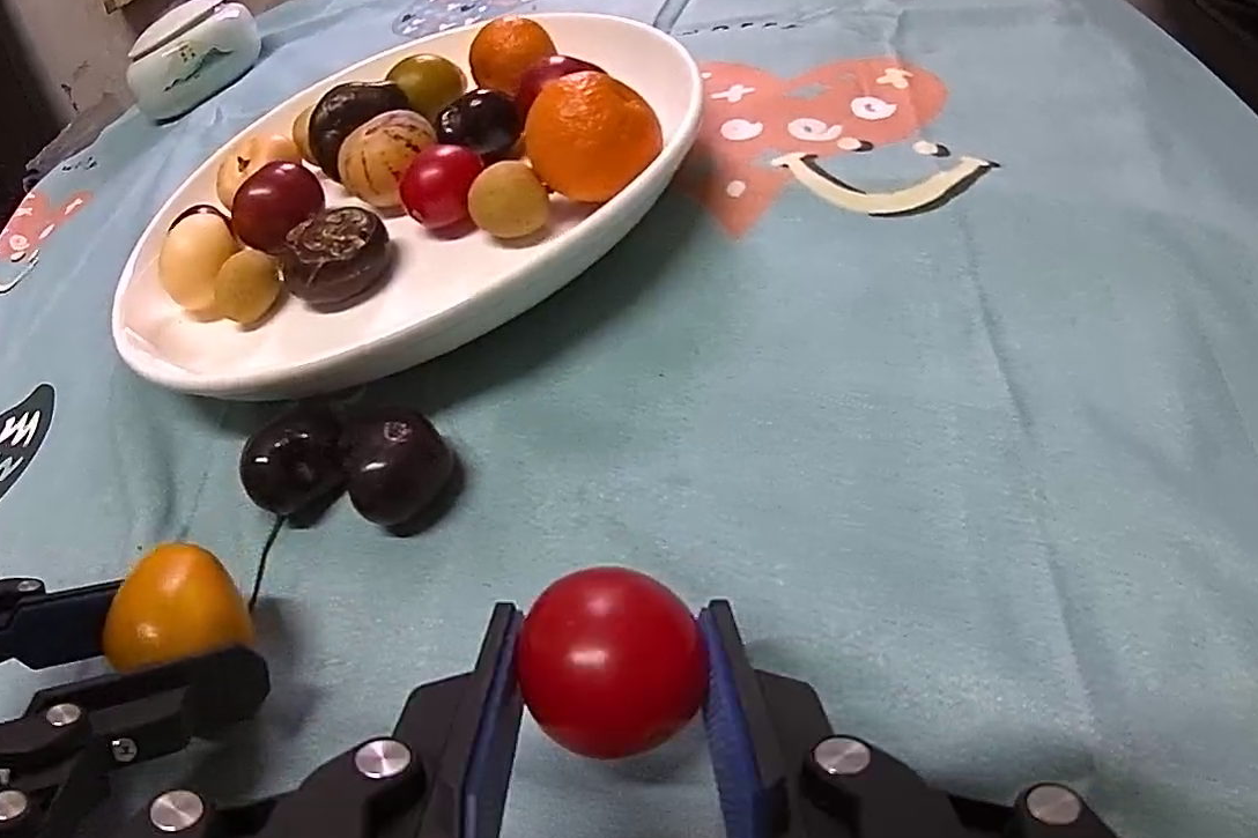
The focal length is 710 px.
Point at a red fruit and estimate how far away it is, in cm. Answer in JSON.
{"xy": [608, 657], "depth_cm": 10.0}
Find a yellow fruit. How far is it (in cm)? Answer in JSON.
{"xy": [177, 605], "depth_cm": 13.2}
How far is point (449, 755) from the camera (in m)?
0.080
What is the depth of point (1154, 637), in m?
0.112
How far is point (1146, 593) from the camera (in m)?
0.118
